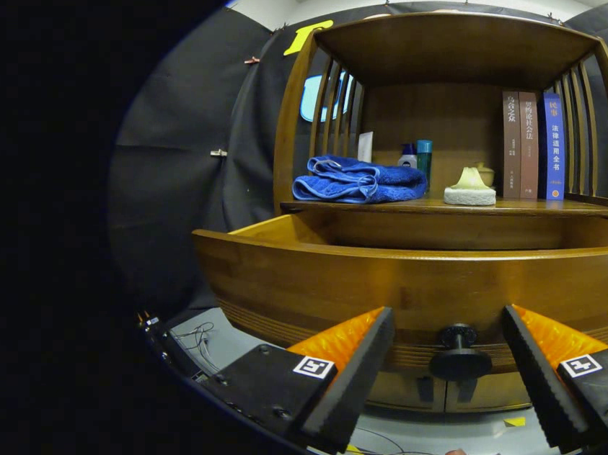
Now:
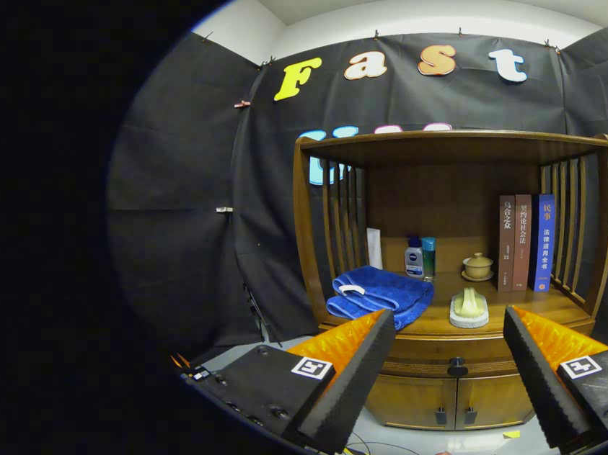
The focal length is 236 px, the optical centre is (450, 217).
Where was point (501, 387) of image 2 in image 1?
hidden
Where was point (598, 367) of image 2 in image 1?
on the gripper
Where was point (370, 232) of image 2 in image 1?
[362, 137]
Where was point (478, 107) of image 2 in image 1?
hidden
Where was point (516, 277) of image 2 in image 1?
[525, 180]
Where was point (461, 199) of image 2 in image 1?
[462, 112]
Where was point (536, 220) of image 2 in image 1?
[542, 116]
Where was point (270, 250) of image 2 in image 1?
[258, 196]
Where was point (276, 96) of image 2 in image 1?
[286, 52]
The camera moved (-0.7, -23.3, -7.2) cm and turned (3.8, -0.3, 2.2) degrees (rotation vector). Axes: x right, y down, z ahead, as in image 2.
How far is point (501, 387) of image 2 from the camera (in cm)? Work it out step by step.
In image 1: hidden, so can't triangulate
Estimated depth: about 35.2 cm
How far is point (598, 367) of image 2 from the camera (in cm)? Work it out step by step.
In image 1: it moves with the camera, so can't triangulate
Estimated depth: about 5.5 cm
